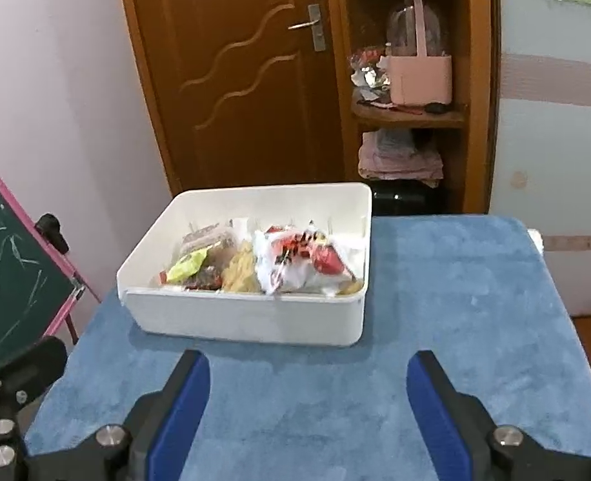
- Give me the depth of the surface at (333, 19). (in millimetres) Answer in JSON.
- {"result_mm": 1322}
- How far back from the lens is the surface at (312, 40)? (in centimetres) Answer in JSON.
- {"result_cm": 140}
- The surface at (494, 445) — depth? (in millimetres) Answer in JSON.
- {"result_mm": 72}
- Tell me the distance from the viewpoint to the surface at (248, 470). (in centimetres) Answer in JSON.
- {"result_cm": 33}
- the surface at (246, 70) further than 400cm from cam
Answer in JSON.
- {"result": false}
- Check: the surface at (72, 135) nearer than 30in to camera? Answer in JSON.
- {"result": false}
